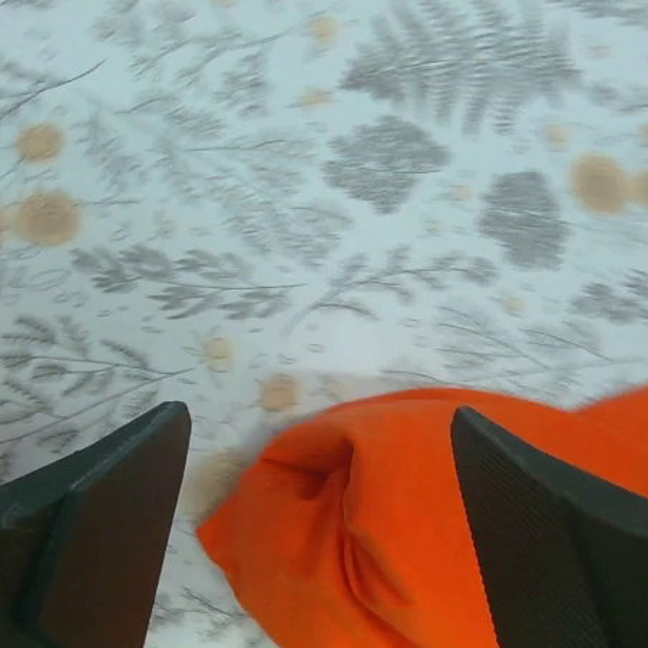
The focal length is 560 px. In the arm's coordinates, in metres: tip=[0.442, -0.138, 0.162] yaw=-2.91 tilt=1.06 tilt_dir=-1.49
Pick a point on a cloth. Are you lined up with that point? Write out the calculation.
Cloth: pixel (340, 541)
Spot straight below the gripper: (249, 429)
Offset right in the image: about 0.030 m
Offset up in the image: about -0.046 m
Image right, in the arm's axes = (cos(yaw), sin(yaw)) = (cos(-2.91), sin(-2.91)) = (-0.973, -0.230)
Image up, in the arm's axes = (-sin(yaw), cos(yaw)) = (0.230, -0.973)
Move = offset right * image right + offset up * image up = 0.030 * (-0.973, -0.230) + (-0.046) * (0.230, -0.973) = (-0.040, 0.038) m
Target = tip + move = (0.442, -0.138) + (-0.040, 0.038) = (0.402, -0.100) m
Length of the move = sqrt((-0.040)^2 + 0.038^2) = 0.055 m
Lined up (within 0.02 m)? 0.055 >= 0.02, so no
